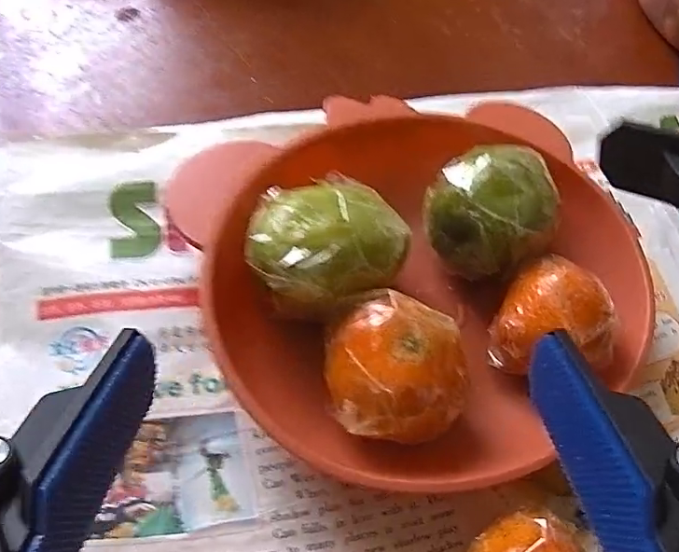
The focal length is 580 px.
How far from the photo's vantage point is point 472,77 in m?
0.275

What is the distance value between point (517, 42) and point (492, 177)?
0.539ft

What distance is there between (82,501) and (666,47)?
420 mm

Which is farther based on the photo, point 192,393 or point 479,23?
point 479,23

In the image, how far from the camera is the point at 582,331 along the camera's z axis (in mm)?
164

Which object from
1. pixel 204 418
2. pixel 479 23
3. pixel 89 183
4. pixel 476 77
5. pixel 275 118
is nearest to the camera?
pixel 204 418

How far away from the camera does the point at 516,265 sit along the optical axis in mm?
185

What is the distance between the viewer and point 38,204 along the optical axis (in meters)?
0.190

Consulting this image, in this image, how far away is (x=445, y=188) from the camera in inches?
7.38

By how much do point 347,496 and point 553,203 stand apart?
0.390 feet

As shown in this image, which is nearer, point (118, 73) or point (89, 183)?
point (89, 183)

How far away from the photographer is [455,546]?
0.532ft

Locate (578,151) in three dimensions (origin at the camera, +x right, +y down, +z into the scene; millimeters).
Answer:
(115, -57, 255)

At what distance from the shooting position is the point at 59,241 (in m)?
0.186

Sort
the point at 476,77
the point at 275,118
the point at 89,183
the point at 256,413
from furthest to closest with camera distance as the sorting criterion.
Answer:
the point at 476,77
the point at 275,118
the point at 89,183
the point at 256,413

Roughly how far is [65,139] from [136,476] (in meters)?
0.131

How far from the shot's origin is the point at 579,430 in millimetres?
95

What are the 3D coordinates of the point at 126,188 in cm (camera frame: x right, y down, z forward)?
(-7.8, -3.1, 20.0)

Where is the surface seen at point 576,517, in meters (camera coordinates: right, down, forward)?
(0.079, 0.084, 0.171)

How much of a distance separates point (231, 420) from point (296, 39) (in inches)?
7.44

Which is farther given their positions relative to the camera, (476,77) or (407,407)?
(476,77)

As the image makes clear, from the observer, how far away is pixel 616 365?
0.177m

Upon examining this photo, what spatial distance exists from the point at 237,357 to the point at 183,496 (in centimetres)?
4.6
